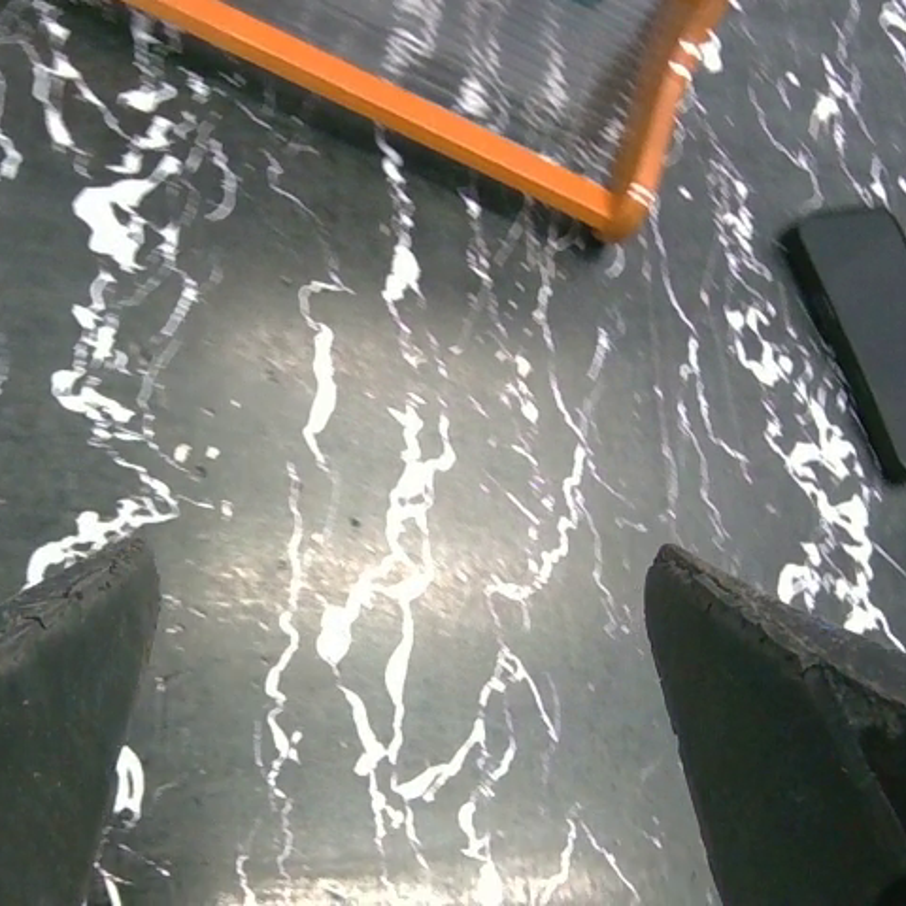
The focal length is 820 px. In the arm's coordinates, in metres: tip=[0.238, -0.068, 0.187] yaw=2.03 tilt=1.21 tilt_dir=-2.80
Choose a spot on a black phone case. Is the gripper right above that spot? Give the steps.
Black phone case: at (857, 268)
Spot straight below the gripper: (278, 644)
Offset right in the image ≈ 0.294 m
Offset up in the image ≈ 0.199 m
Image right, in the arm's axes = (cos(yaw), sin(yaw)) = (cos(2.03), sin(2.03)) = (-0.443, 0.896)
Image up, in the arm's axes = (-sin(yaw), cos(yaw)) = (-0.896, -0.443)
Move = offset right × image right + offset up × image up = 0.294 × (-0.443, 0.896) + 0.199 × (-0.896, -0.443) = (-0.309, 0.175) m
Goal = tip + move = (0.238, -0.068) + (-0.309, 0.175) = (-0.071, 0.107) m
Distance to move = √((-0.309)² + 0.175²) = 0.355 m
Lined up (within 0.02 m)? 0.355 ≥ 0.02, so no
